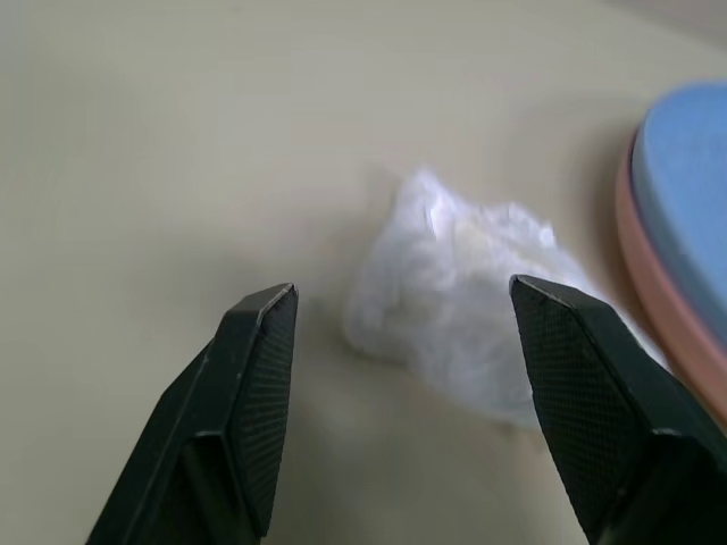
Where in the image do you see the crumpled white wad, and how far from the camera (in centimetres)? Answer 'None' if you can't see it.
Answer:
[454, 290], 12.3 cm
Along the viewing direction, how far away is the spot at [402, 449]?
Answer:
10.0 cm.
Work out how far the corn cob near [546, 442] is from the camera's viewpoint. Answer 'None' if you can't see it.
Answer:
None
